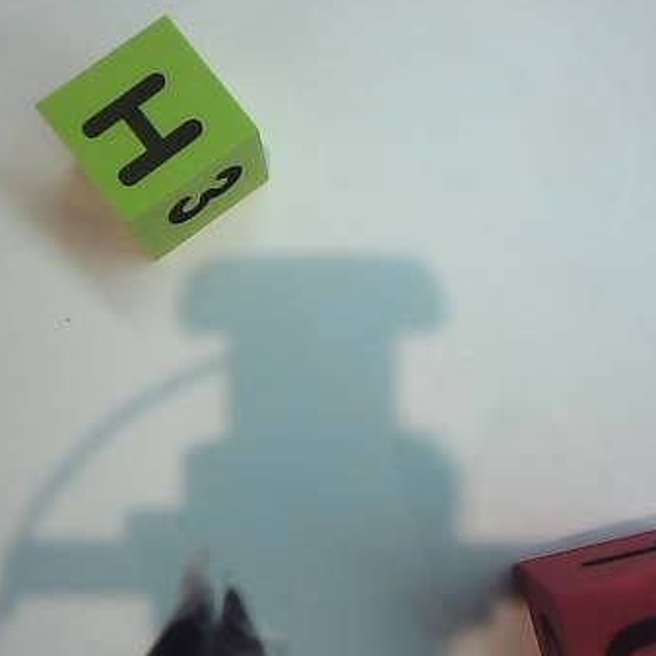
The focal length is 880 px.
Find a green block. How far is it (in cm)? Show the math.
Location: (164, 142)
Edge pixels: (104, 59), (218, 214)
Size in the image = √((218 - 104)² + (214 - 59)²) = 192 px
Physical size ≈ 6.5 cm
Distance from the camera = focal length × physical size / size in the image = 880 × 6.5 / 192 = 29.8 cm
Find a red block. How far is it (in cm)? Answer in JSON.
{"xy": [651, 645], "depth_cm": 23.5}
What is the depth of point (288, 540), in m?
0.29
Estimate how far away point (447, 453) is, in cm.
29.8
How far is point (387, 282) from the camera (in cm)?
31.2
